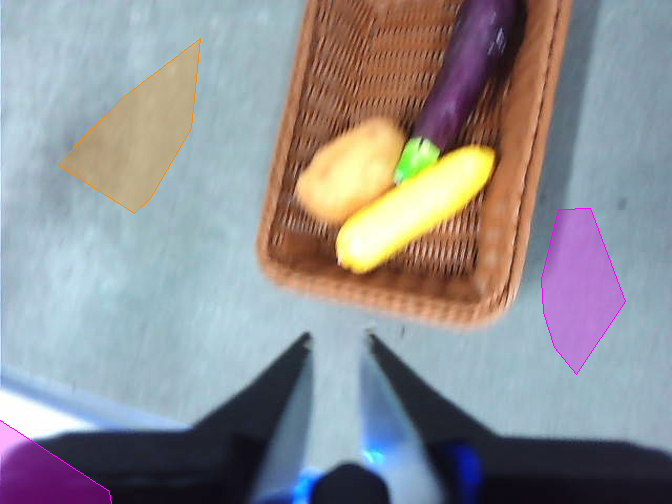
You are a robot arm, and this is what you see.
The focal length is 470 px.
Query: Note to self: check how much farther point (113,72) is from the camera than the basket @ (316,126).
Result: Measured from the camera, point (113,72) sits behind the basket @ (316,126) by 130 mm.
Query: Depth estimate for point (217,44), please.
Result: From the viewpoint of this photo, point (217,44) is 476 mm away.
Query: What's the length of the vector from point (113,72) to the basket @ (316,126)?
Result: The real-world distance between point (113,72) and the basket @ (316,126) is approximately 278 mm.
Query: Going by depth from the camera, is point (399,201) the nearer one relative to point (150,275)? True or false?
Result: true
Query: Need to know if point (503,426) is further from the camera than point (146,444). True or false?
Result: true
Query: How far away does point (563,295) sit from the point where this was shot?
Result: From where the picture was taken, point (563,295) is about 346 mm away.
